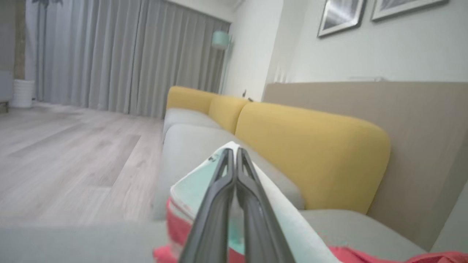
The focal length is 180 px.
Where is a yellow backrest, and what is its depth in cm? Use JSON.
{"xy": [327, 148], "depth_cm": 72.3}
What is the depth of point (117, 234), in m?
0.31
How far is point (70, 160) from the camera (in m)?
1.20
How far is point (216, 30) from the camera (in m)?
3.26
